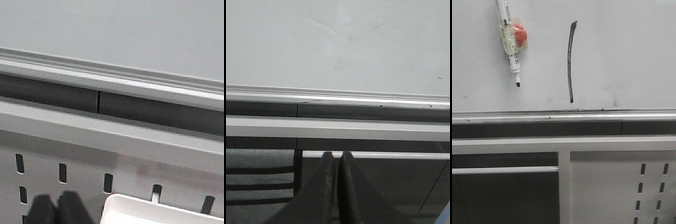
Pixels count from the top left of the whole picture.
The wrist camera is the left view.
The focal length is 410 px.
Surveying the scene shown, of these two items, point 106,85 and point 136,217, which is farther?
point 136,217

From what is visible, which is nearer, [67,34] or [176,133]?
[67,34]

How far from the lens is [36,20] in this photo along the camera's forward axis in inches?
10.27

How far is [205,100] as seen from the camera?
0.882 ft

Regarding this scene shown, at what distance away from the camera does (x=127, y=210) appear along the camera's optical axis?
1.141ft

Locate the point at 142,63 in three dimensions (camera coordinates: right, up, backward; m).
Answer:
(0.019, 0.031, -0.266)

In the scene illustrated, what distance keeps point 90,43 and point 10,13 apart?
5.6 centimetres

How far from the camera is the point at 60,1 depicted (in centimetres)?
25.0

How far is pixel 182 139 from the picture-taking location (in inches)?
11.75

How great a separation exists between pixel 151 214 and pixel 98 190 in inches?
1.88

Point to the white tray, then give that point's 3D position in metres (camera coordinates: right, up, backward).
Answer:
[184, 217], at (0.058, -0.086, -0.347)

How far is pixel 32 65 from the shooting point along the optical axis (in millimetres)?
280

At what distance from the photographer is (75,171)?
1.147ft

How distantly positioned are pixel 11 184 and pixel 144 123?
0.497ft

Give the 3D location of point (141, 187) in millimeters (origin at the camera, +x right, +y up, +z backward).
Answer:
(24, -62, -346)

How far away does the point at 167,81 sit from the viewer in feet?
0.889

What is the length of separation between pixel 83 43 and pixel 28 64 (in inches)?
1.72

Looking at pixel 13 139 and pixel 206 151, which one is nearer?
pixel 206 151
